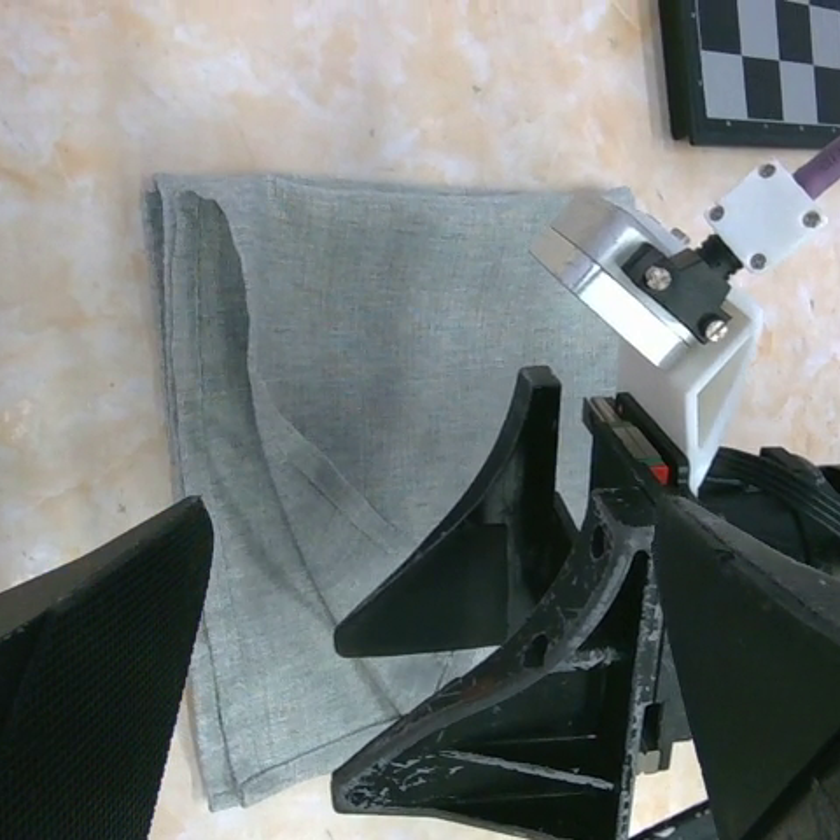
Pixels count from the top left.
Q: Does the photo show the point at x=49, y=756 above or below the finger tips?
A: Below.
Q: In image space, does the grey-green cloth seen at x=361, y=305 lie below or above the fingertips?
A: Above.
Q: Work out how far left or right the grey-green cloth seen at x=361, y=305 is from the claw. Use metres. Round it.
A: 0.03 metres left.
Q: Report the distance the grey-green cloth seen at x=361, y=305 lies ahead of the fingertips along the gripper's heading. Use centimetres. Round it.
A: 17 centimetres.
